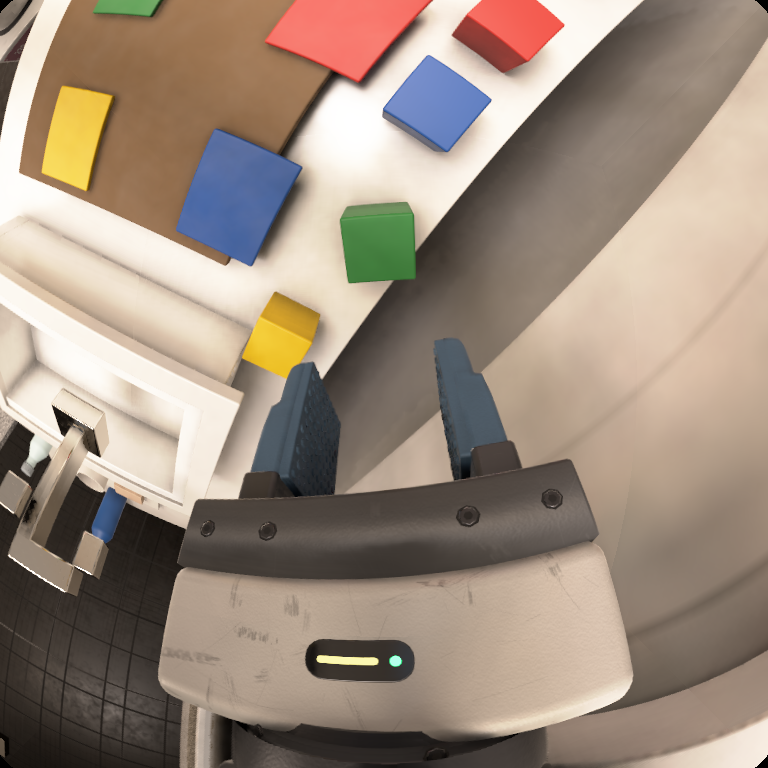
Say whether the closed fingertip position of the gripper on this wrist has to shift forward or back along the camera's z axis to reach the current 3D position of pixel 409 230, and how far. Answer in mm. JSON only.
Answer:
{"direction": "forward", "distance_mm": 88}

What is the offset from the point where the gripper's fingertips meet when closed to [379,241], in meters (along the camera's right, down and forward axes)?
(-0.003, -0.108, 0.094)

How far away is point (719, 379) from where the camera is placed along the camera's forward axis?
10.1 centimetres

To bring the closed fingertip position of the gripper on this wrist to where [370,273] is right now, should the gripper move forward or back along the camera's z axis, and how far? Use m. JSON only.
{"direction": "forward", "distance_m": 0.111}

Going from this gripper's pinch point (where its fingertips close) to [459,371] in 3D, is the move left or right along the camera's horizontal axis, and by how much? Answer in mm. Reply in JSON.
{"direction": "right", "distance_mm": 25}

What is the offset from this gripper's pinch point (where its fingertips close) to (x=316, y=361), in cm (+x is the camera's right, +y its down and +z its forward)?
(-7.8, -2.7, 23.7)

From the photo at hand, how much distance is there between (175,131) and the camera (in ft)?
0.555

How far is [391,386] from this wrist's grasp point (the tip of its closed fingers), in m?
0.646

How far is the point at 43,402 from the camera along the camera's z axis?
0.305 metres

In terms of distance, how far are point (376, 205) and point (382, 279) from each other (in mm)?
68

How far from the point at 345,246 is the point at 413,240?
0.051m

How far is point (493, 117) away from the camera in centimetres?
19.5

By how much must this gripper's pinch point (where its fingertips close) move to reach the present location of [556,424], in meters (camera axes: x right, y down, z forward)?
(0.116, 0.026, 0.062)

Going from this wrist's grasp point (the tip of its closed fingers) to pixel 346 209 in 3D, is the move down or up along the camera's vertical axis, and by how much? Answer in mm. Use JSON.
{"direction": "up", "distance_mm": 146}

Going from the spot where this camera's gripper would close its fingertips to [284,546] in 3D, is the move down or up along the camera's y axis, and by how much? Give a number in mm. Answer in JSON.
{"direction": "down", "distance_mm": 33}

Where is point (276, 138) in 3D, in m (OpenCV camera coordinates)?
(-0.083, -0.190, 0.189)

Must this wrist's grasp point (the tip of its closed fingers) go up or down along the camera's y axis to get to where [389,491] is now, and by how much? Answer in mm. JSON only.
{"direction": "down", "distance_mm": 22}

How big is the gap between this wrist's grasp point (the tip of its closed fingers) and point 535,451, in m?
0.133

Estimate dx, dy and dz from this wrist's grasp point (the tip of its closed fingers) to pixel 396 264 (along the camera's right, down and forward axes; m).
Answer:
(0.010, -0.094, 0.107)

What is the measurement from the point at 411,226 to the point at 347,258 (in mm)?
55
